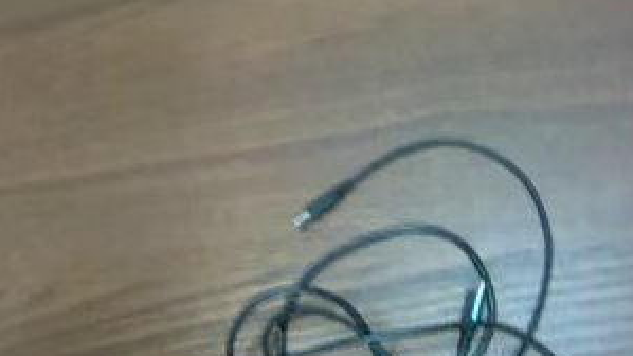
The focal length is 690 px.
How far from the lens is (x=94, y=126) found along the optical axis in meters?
0.56

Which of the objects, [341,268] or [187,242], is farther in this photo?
[187,242]

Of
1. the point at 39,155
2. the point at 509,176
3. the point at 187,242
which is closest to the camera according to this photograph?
the point at 509,176

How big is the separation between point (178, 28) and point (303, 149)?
16.5 centimetres

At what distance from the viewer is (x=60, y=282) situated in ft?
1.70

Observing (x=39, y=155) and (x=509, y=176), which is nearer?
(x=509, y=176)

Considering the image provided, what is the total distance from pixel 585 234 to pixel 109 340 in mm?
330

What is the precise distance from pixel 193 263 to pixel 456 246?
18.4cm

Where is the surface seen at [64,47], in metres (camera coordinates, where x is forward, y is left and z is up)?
(0.599, 0.230, 0.119)

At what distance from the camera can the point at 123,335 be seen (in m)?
0.49

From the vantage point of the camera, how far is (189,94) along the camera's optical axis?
55.0 centimetres

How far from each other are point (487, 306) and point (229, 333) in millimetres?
170

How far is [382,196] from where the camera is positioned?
0.48 meters

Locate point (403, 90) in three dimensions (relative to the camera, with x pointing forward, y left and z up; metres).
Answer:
(0.508, -0.061, 0.064)

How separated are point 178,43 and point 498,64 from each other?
0.26m

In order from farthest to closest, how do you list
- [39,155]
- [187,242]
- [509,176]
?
[39,155] → [187,242] → [509,176]

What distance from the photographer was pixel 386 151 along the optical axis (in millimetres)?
495

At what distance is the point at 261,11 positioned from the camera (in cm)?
56.0

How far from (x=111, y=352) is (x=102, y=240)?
0.285 ft

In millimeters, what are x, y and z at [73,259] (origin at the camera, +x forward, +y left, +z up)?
(524, 192, -64)

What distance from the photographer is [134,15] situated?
1.942 ft

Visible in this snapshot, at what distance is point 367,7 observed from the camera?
53.8 cm

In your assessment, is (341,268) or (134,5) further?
(134,5)
